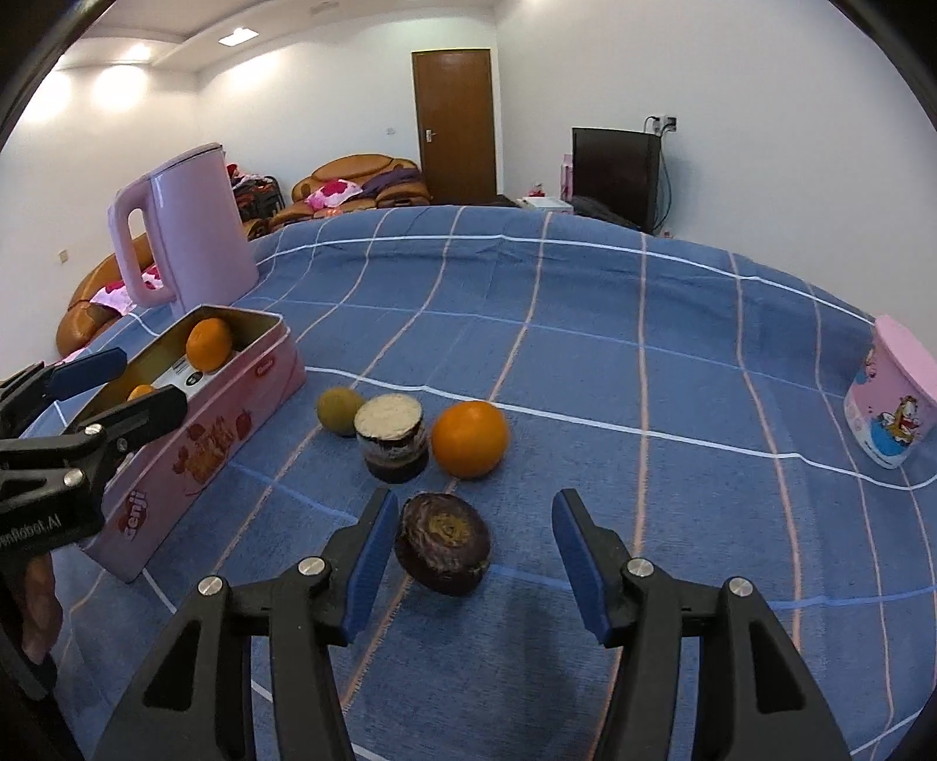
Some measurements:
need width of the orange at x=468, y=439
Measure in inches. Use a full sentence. Measured across, the orange at x=468, y=439 comes to 1.4 inches.
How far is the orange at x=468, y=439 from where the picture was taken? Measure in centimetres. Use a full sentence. From the viewpoint of this photo, the orange at x=468, y=439 is 15.6 centimetres away.
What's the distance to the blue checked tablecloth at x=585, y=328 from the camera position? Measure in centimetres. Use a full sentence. The blue checked tablecloth at x=585, y=328 is at a depth of 25.9 centimetres.
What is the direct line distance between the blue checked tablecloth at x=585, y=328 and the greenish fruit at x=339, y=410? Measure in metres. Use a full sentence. The 3D distance between the blue checked tablecloth at x=585, y=328 and the greenish fruit at x=339, y=410 comes to 0.184 metres.
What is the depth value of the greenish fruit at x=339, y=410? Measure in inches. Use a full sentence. The distance between the lens and the greenish fruit at x=339, y=410 is 7.2 inches.
